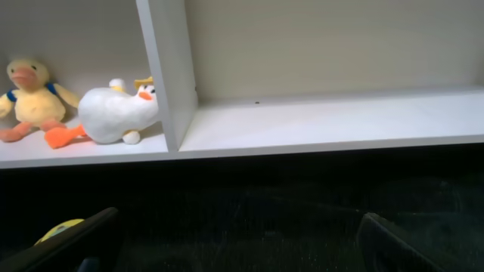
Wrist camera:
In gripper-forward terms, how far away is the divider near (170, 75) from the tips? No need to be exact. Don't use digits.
two hundred thirty-two millimetres
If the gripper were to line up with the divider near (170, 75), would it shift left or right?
left
